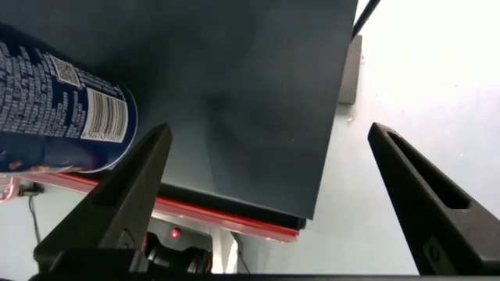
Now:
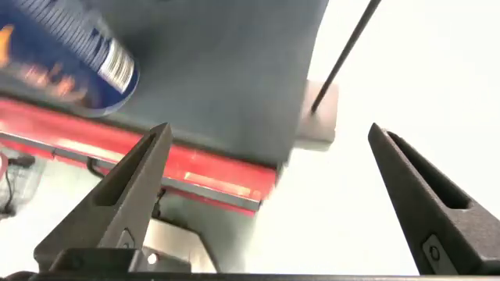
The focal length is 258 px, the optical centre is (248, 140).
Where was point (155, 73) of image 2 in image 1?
[155, 109]
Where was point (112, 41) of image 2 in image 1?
[87, 92]
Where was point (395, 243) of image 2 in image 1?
hidden
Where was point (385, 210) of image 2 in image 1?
hidden
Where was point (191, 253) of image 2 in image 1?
[214, 226]
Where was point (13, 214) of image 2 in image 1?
[45, 191]
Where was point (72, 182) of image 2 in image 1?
hidden
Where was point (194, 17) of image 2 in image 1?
[196, 25]
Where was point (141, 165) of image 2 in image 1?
on the gripper
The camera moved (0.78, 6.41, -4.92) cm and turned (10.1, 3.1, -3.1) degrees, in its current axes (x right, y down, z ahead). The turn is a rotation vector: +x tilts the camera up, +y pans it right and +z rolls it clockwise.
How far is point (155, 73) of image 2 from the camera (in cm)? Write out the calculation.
In image 1: (155, 109)
Lens distortion: small
With the camera's turn undone = (155, 109) rotated by (-10.1, -3.1, 3.1) degrees = (140, 149)
Shift in y = 149 - 73 = 76 px
Pixels from centre = 149 - 140 = 9 px
Depth = (focal length × move down - pixels from centre × move ahead) / shift = (258 × 6.41 - 9 × (-4.92)) / 76 = (1653.78 - (-44.28)) / 76 = 1698.06 / 76 = 22.3 cm
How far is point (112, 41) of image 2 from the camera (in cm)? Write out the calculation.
In image 1: (87, 92)
Lens distortion: small
With the camera's turn undone = (87, 92) rotated by (-10.1, -3.1, 3.1) degrees = (72, 128)
Shift in y = 128 - 41 = 87 px
Pixels from centre = 128 - 140 = -12 px
Depth = (focal length × move down - pixels from centre × move ahead) / shift = (258 × 6.41 - (-12) × (-4.92)) / 87 = (1653.78 - 59.04) / 87 = 1594.74 / 87 = 18.3 cm
